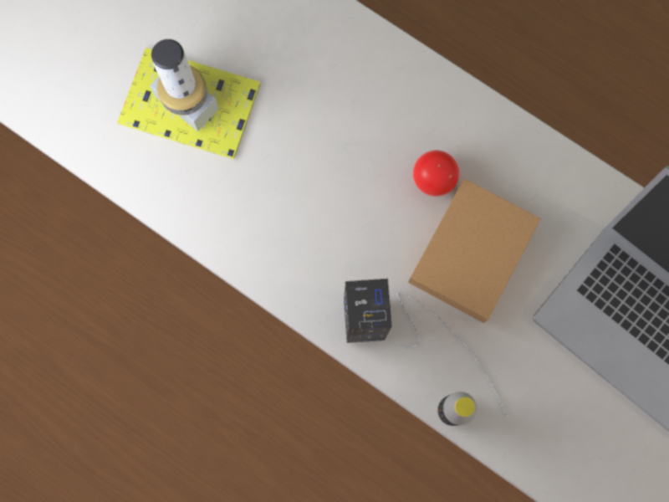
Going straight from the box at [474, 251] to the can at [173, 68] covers 0.59 m.
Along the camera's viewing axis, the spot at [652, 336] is 1.61 m out.
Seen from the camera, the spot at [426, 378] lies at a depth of 1.61 m.
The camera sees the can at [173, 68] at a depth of 1.48 m.
